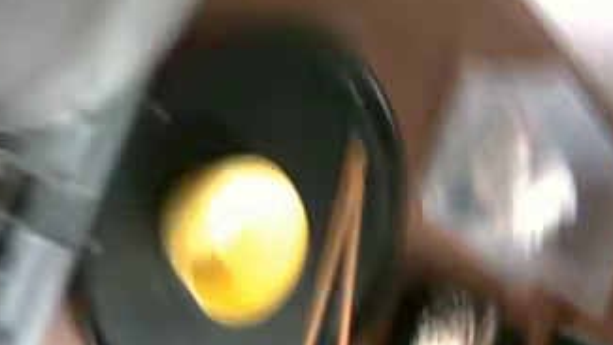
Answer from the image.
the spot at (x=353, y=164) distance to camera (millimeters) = 612
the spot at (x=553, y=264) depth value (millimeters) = 914
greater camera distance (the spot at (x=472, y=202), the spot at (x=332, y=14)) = spot at (x=472, y=202)
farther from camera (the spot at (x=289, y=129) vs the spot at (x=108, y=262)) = spot at (x=289, y=129)
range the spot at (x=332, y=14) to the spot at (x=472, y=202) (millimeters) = 313
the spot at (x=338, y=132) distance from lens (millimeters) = 590
